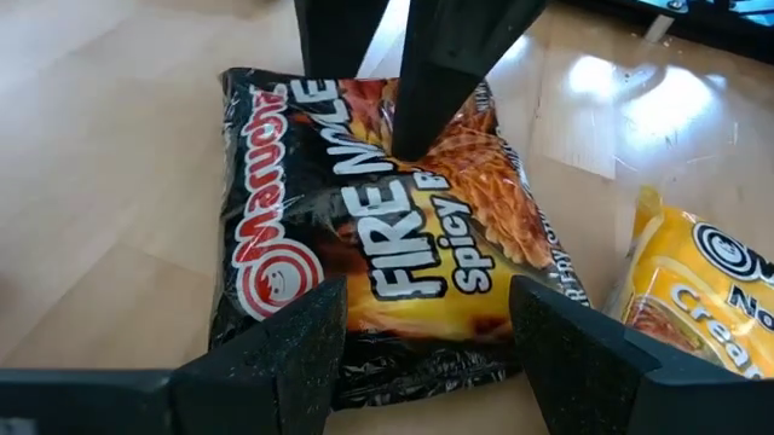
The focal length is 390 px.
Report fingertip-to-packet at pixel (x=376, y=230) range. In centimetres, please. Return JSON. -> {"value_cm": 2.4}
